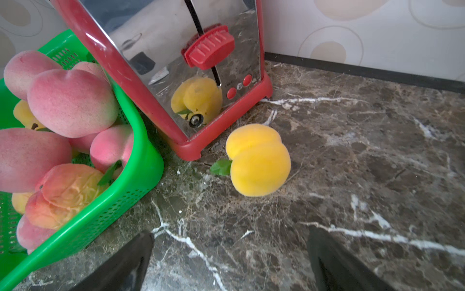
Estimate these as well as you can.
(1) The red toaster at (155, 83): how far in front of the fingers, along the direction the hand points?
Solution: approximately 9.1 centimetres
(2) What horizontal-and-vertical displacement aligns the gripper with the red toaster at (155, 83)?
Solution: 7.0 centimetres to the left, 6.8 centimetres up
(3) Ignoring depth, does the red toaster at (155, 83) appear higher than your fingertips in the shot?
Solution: yes
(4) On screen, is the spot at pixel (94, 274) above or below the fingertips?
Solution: below
